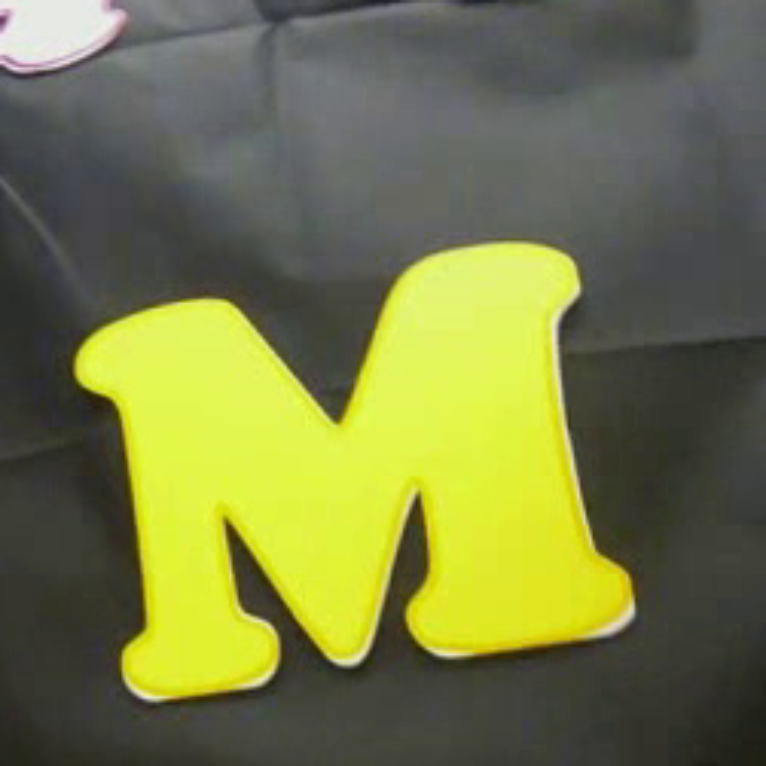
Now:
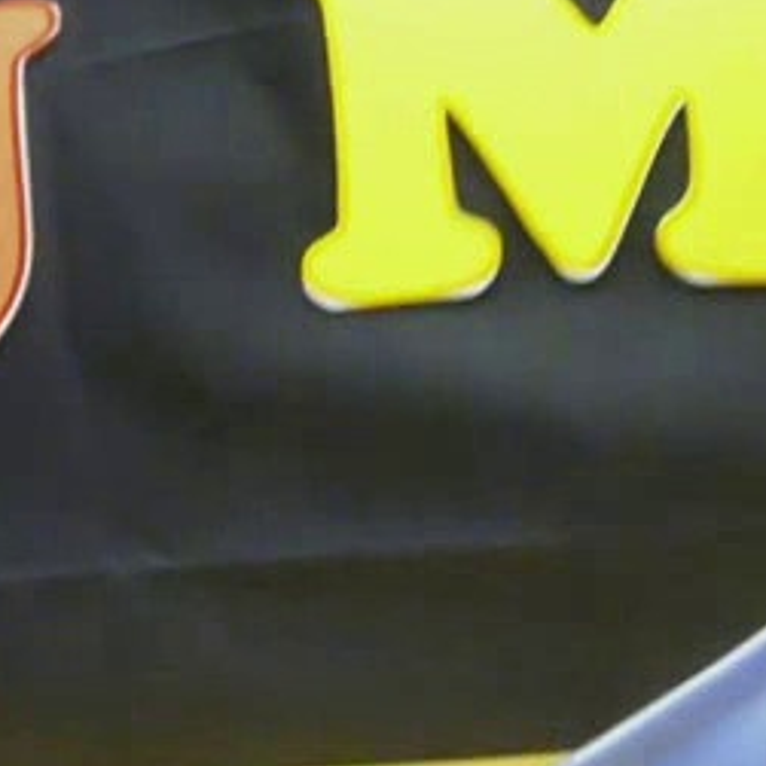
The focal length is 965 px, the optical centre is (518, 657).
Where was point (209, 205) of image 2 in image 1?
[52, 597]
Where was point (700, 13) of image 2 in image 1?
[425, 400]
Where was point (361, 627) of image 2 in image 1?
out of view
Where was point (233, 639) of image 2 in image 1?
out of view
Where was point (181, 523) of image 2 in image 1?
out of view
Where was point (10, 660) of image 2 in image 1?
out of view
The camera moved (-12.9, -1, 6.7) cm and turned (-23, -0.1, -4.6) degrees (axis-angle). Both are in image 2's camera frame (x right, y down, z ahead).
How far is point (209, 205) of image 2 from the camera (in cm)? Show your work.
Match in image 1: (52, 597)
Lens distortion: too large to triangulate
Depth by eye: about 45.3 cm
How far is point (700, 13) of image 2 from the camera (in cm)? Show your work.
Match in image 1: (425, 400)
Lens distortion: too large to triangulate
Depth by eye: about 40.3 cm
